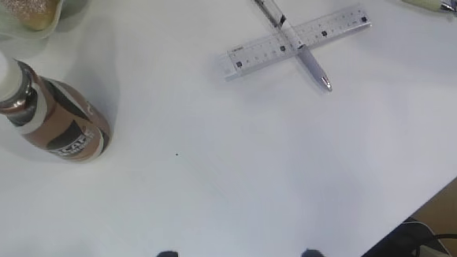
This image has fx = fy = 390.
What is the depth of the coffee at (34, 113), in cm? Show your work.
Actual span ≈ 4.9 cm
Endpoints: (23, 136), (52, 78)
Span in pixels = √((52 − 23)² + (136 − 78)²) = 65 px
Distance = focal length × actual span ÷ span in pixels = 390 × 4.9 ÷ 65 = 29.4 cm
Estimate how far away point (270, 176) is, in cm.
39.1
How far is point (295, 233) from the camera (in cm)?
38.3
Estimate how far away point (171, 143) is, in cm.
39.5
